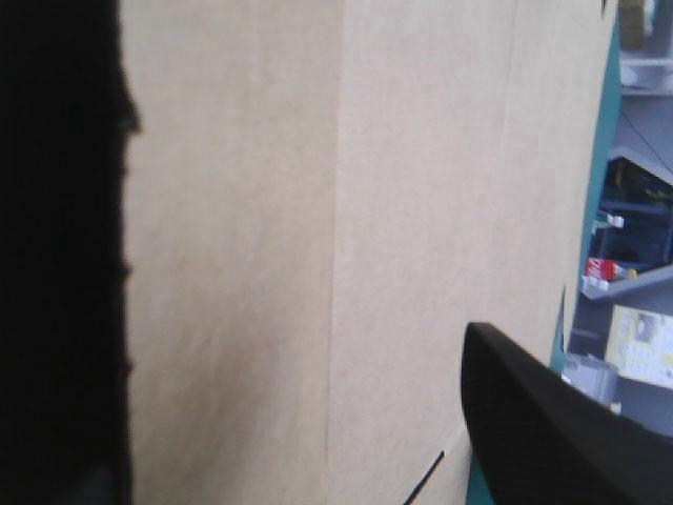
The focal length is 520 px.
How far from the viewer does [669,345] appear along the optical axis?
7.363ft

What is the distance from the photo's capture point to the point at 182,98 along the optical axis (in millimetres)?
91

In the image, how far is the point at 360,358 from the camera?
0.551ft

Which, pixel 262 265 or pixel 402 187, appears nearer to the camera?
pixel 262 265

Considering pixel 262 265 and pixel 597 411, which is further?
pixel 262 265

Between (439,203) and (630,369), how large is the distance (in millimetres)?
2518

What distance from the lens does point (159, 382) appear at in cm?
9.1

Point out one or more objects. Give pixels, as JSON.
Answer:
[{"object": "box", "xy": [317, 210]}]

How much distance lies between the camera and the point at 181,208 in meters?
0.095

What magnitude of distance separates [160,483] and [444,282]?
0.156 meters

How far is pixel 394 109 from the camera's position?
6.20 inches

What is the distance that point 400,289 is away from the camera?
18.5 centimetres

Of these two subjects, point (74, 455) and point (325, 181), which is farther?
point (325, 181)

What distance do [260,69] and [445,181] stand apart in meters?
0.114

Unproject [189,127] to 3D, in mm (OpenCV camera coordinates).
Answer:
(-26, -18, 94)

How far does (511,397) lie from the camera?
0.302 feet

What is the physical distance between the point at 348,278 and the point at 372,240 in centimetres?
1.6

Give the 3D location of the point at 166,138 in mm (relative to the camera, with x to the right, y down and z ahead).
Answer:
(-29, -15, 90)
